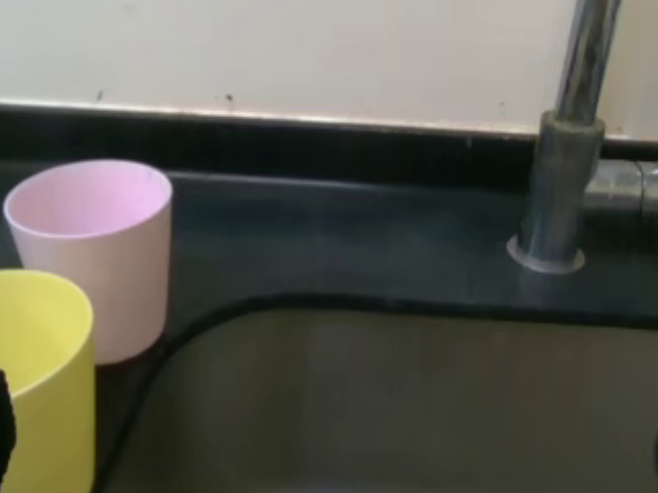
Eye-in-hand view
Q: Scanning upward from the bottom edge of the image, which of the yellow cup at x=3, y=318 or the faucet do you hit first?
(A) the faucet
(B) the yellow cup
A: (B) the yellow cup
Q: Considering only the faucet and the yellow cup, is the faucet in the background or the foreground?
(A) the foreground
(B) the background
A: (B) the background
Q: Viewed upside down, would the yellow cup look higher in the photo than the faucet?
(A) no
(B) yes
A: (B) yes
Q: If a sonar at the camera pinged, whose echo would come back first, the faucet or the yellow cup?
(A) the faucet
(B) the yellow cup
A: (B) the yellow cup
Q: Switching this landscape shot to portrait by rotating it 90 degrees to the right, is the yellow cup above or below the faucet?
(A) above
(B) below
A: (A) above
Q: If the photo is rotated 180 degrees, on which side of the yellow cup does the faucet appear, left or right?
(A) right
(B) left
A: (B) left
